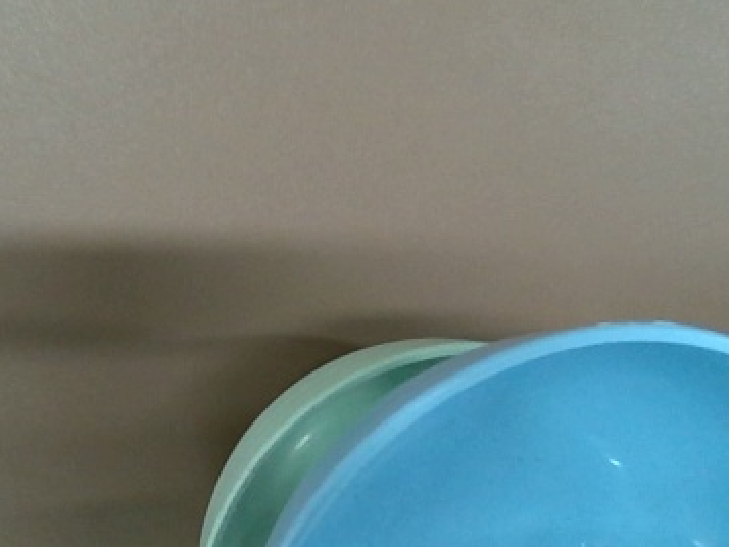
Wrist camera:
From the viewpoint of this photo, the point at 642,294 is 28.9 cm away.
The estimated depth of the point at 268,499 from the camera is 18.8 cm.
The estimated depth of the point at 576,166 from the camera is 26.7 cm.
The depth at the point at 76,229 is 21.2 cm.
The point at 366,276 lies at roughly 24.8 cm from the camera.
